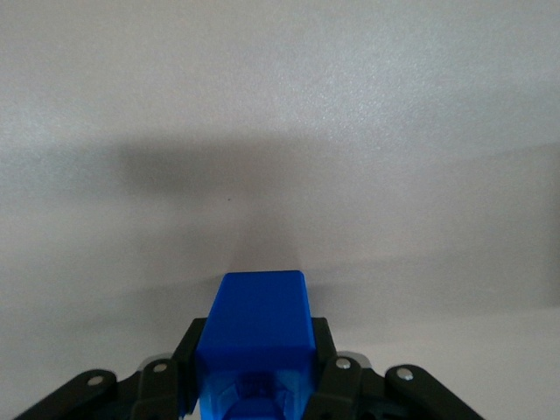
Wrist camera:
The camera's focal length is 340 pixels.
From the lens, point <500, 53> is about 16.9 centimeters away.
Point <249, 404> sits 11.4 centimeters from the camera.
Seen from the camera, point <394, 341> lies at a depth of 20.4 centimeters.
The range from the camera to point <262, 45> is 16.5 centimeters.
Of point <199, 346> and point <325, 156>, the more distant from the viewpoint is point <325, 156>.
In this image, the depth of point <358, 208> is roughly 18.5 centimeters.
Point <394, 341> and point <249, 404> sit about 12.1 centimeters from each other.
